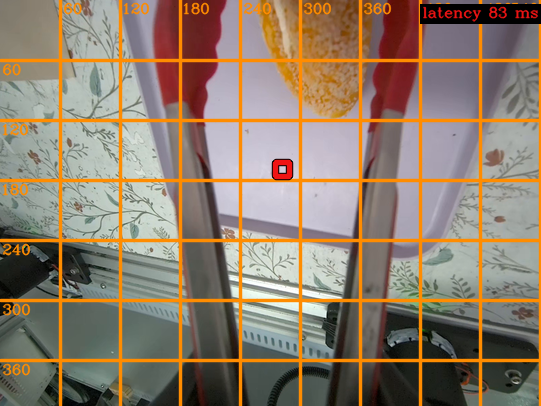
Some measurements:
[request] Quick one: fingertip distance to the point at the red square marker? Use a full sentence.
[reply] The straight-line distance between the gripper tips and the point at the red square marker is 5.4 inches.
